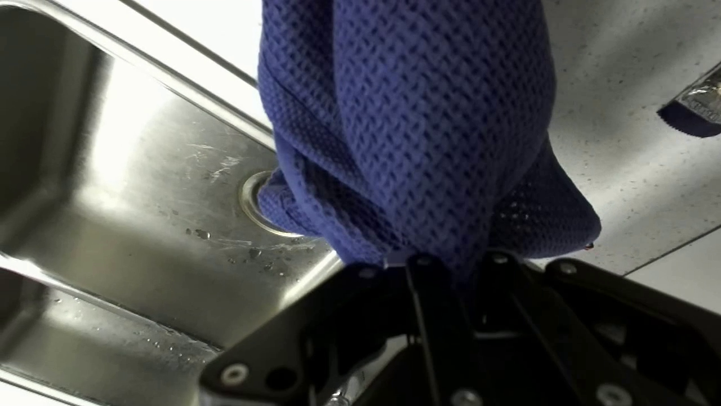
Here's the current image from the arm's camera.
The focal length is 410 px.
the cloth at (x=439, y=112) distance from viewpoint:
4.9 in
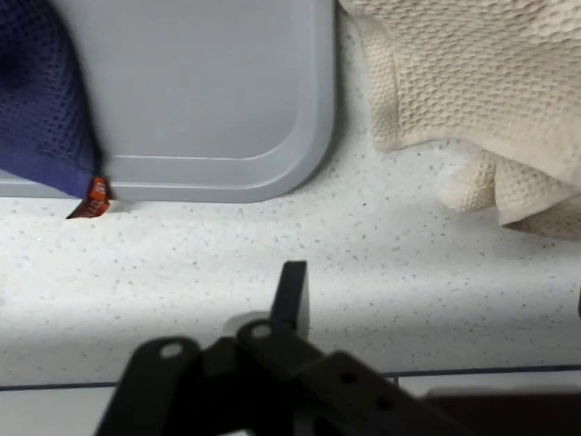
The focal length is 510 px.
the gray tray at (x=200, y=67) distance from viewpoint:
10.5 in
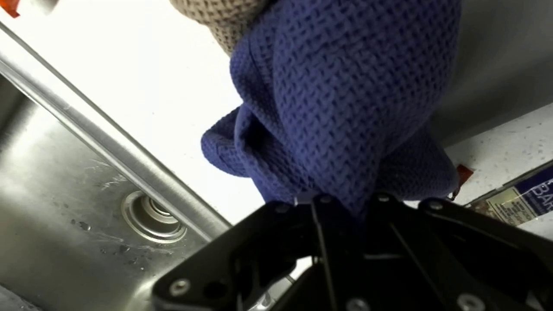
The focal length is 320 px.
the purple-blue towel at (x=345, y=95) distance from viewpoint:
4.8 in
